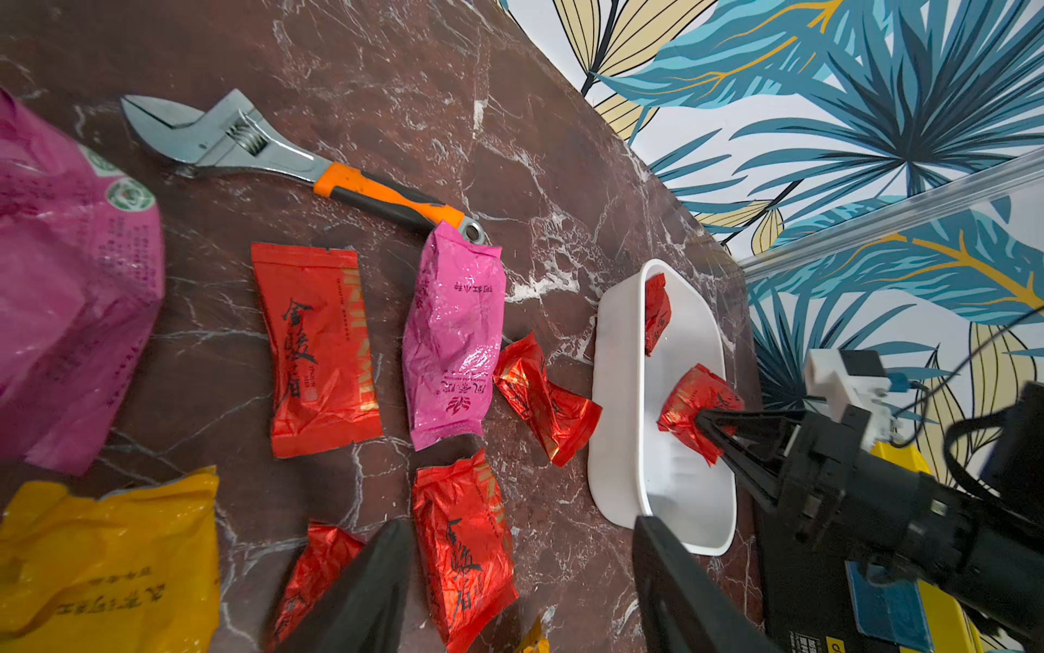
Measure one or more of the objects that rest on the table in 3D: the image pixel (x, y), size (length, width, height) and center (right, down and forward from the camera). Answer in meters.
1. pink foil packet: [452, 338]; [0.121, 0.052, 0.048]; [-0.048, 0.008, 0.241] m

